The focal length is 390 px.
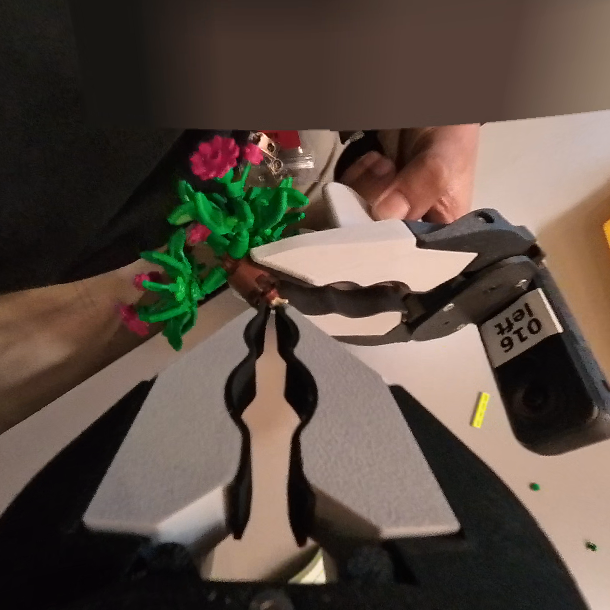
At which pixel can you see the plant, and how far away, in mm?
(230, 229), 139 mm

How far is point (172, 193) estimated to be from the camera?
25.8cm

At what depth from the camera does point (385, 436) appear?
8.0 cm

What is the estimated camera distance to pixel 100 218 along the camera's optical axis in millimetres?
236

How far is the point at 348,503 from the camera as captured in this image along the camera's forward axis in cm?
6.5

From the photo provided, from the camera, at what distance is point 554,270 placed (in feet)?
1.328

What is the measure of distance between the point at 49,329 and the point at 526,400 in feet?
1.010

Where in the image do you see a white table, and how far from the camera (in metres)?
(473,470), 0.074 metres

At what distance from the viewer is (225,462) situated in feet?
0.232

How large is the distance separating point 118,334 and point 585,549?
1.691ft

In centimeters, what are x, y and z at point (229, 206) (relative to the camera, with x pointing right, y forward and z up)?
(-2.8, 14.0, 3.4)

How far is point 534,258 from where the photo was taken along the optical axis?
8.34 inches

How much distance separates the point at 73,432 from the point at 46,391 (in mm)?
67

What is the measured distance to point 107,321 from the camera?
0.286 meters

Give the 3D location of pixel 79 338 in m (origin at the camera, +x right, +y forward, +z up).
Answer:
(-0.170, 0.279, -0.025)

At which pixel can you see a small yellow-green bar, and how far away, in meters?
(480,409), 0.363 meters
